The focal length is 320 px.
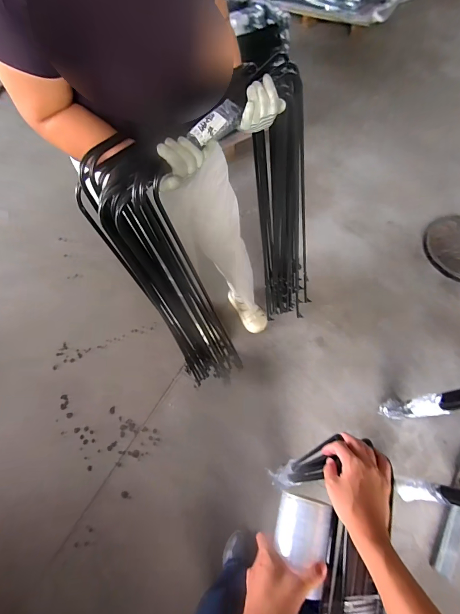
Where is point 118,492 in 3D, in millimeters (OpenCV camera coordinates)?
(-427, 707, 1222)

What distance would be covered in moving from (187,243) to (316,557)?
2.673ft

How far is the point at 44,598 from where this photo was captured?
110.7 centimetres

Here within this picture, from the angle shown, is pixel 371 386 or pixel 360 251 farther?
pixel 360 251

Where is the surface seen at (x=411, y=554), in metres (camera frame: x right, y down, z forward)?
(0.603, 0.822, 1.061)

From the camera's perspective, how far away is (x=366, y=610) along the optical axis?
1.218 feet

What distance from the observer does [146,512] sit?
1.184m

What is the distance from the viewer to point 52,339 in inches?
60.43

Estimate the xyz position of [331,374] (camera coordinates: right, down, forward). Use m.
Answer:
(0.430, 0.288, 1.356)

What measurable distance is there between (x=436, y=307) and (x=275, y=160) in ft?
3.936

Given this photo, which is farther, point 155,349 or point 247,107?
point 155,349

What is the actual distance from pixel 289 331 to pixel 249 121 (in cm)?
101.5

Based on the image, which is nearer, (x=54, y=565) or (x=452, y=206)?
(x=54, y=565)

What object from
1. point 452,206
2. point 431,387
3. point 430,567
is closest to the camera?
point 430,567

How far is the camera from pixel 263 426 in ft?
4.157

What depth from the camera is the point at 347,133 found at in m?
2.116

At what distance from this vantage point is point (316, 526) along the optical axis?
0.423 metres

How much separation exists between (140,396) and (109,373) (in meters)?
0.191

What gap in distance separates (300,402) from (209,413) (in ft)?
1.232

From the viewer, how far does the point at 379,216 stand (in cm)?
174.4

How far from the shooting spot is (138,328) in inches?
60.40

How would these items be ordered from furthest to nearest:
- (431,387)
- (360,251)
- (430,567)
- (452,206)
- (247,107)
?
(452,206) > (360,251) > (431,387) > (430,567) > (247,107)

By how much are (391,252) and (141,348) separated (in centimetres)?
135.2
